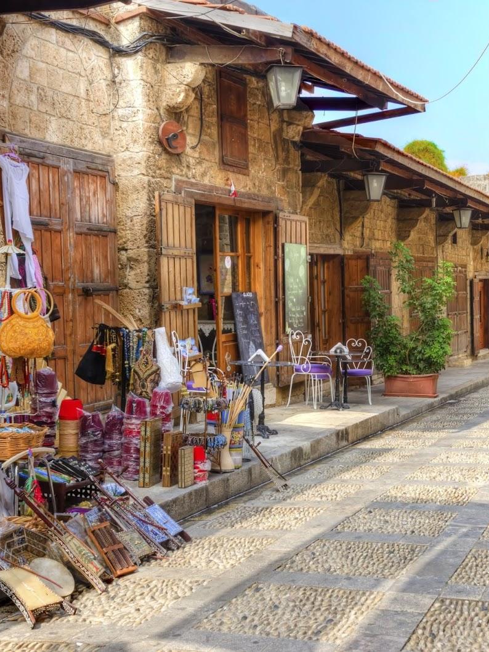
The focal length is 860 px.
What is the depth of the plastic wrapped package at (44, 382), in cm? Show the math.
Opposite edges: (45, 366), (45, 395)
Real span ≈ 20.3 cm
Apparent span = 395 − 366 = 29 px
Distance from the camera = focal length × real span / apparent span = 860 × 20.3 / 29 = 602.0 cm
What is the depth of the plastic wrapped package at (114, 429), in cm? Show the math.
Opposite edges: (114, 405), (112, 451)
Real span ≈ 35.0 cm
Apparent span = √((114 − 112)² + (451 − 405)²) = 46 px
Distance from the camera = focal length × real span / apparent span = 860 × 35.0 / 46 = 654.3 cm
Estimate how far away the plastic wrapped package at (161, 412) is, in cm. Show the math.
Opposite edges: (164, 388), (164, 431)
Real span ≈ 33.7 cm
Apparent span = 431 − 388 = 43 px
Distance from the camera = focal length × real span / apparent span = 860 × 33.7 / 43 = 674.0 cm
